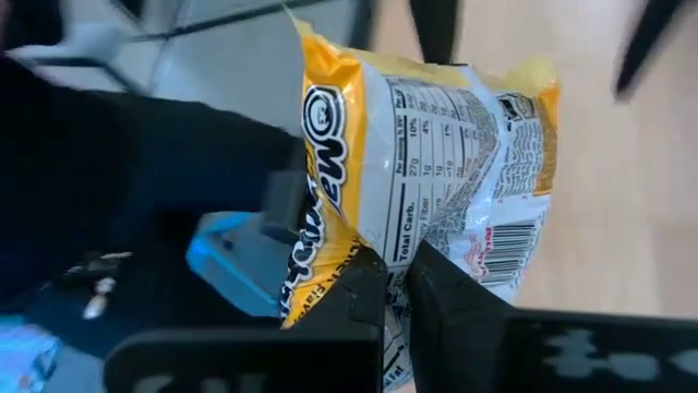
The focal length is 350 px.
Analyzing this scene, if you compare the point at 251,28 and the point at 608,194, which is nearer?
the point at 608,194

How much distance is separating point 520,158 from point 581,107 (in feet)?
0.51

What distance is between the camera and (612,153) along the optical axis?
0.711 ft

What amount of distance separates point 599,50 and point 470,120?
0.686ft

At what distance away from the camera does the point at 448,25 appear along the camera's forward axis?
131 millimetres

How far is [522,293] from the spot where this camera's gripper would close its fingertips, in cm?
13.9

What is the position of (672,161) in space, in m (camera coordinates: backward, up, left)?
(-0.203, 0.020, -0.185)

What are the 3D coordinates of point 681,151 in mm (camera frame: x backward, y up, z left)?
(-204, 26, -191)

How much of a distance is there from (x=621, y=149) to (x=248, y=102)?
1.44 m

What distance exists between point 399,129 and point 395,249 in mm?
30

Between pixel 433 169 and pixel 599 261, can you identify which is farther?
pixel 599 261

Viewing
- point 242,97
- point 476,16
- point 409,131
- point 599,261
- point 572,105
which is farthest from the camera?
point 242,97

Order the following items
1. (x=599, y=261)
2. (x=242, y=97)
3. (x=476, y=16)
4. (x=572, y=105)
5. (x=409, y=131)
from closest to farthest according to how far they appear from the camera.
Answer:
(x=409, y=131), (x=599, y=261), (x=572, y=105), (x=476, y=16), (x=242, y=97)

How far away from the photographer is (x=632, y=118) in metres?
0.22

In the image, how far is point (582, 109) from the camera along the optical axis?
0.23 metres

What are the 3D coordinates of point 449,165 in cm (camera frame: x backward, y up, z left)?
(-9.6, 0.8, -2.7)

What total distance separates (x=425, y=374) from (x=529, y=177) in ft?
0.28

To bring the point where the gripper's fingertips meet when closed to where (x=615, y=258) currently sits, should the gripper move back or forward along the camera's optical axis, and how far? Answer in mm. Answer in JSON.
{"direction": "forward", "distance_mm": 88}

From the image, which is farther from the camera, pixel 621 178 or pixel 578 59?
pixel 578 59

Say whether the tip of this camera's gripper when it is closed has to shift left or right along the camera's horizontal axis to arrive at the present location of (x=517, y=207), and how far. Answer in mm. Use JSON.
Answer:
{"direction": "right", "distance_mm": 49}

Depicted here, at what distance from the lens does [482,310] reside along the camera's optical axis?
0.06 metres

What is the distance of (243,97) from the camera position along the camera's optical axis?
150.0cm

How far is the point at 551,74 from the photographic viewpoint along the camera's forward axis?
14.4 cm

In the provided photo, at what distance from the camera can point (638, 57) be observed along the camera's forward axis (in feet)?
0.33

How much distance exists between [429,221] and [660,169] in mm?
194

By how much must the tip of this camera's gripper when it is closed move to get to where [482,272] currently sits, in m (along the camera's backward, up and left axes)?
(-0.013, -0.007, -0.035)

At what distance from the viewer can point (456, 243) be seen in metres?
0.11
